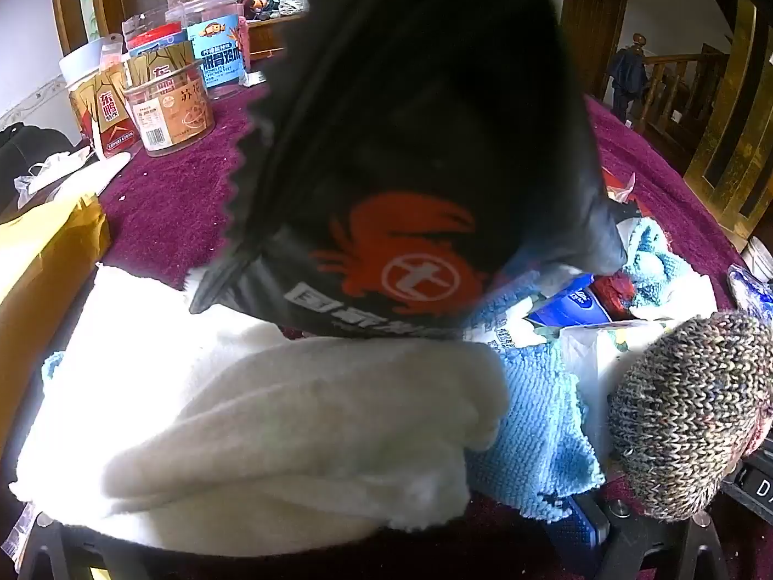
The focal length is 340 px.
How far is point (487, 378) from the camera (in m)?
0.073
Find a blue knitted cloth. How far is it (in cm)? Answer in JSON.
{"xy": [541, 460], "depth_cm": 7.2}
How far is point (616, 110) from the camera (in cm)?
195.9
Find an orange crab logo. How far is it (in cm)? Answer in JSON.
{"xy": [389, 256], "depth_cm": 5.0}
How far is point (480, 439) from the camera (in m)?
0.073
